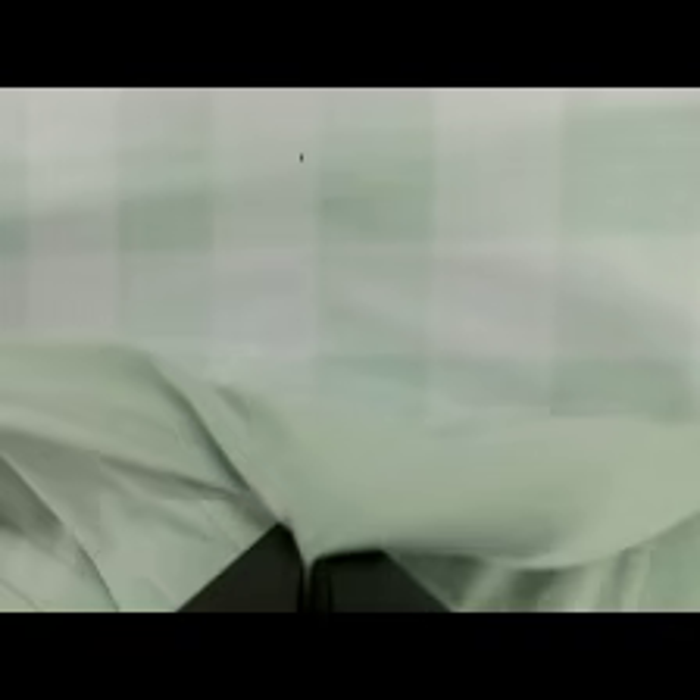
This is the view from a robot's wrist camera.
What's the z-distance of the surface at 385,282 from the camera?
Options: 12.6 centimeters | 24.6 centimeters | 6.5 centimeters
24.6 centimeters
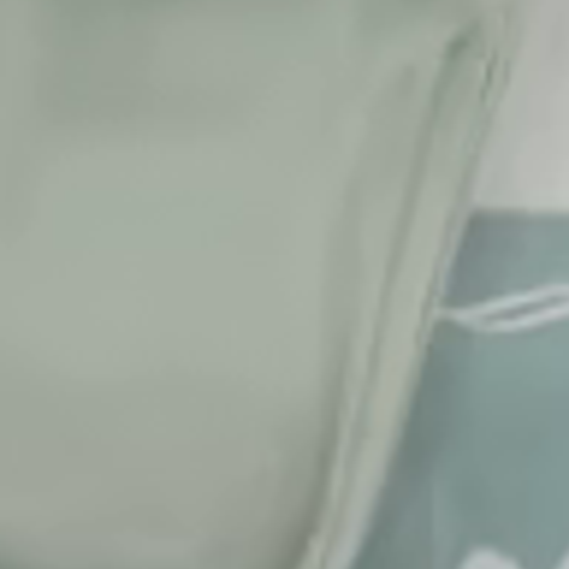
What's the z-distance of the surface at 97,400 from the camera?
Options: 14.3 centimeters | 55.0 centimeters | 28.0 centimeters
28.0 centimeters
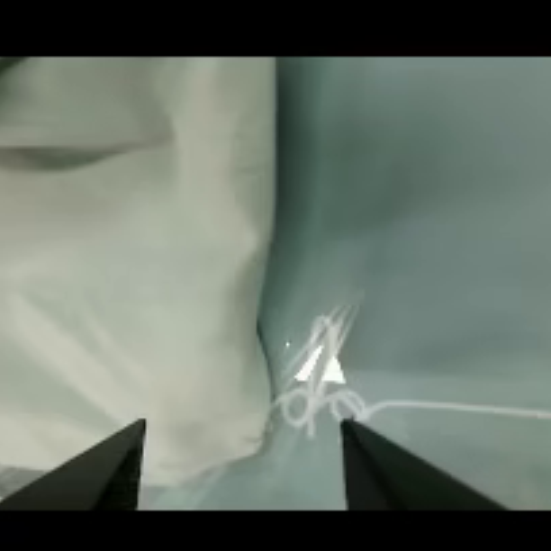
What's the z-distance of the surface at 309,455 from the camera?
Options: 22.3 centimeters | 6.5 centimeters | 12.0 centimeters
22.3 centimeters
